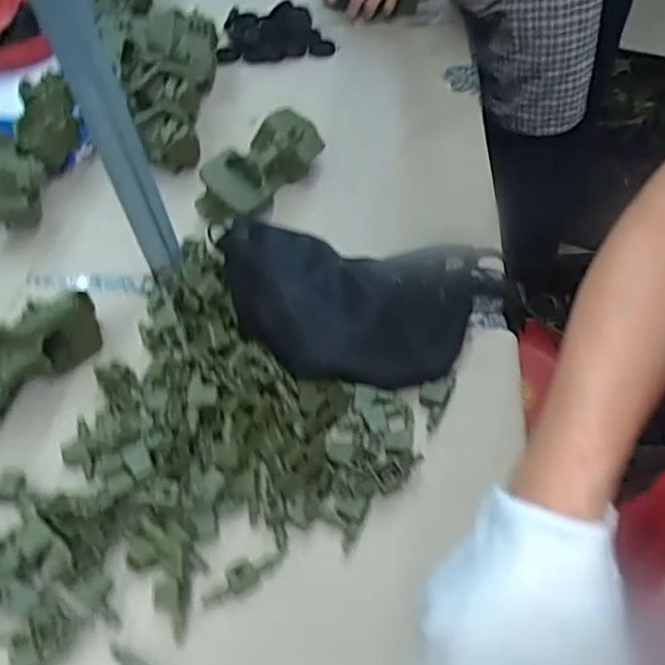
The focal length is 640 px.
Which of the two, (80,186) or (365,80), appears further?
(365,80)

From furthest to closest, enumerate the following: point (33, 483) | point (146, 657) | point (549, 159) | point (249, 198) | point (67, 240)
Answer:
point (549, 159) > point (67, 240) > point (249, 198) > point (33, 483) > point (146, 657)

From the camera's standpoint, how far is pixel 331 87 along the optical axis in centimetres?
96.0

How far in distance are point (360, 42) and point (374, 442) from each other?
738mm

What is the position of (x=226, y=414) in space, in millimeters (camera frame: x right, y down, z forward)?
(-94, 73, 572)

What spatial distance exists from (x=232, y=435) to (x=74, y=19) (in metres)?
0.363

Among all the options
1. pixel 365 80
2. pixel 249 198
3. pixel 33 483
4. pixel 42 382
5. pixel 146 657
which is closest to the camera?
pixel 146 657

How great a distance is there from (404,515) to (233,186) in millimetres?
425

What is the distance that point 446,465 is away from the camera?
58.1 cm

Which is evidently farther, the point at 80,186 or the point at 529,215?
the point at 529,215

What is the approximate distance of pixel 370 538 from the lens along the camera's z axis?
0.538 metres

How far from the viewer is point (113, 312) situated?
2.354 ft

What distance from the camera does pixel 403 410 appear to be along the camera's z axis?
603 millimetres

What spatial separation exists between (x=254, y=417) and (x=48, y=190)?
0.487 meters

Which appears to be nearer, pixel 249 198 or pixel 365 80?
pixel 249 198

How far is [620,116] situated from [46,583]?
5.077 ft

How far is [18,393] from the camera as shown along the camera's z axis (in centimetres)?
63.5

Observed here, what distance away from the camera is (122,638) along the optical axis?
1.642ft

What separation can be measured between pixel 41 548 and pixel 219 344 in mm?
221

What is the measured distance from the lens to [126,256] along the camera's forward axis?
2.863ft

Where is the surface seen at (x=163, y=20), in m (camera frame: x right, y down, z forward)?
(-0.262, -0.483, 0.966)

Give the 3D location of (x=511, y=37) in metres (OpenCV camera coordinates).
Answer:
(0.281, -0.465, 0.987)

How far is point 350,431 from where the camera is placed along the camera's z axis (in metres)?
0.599
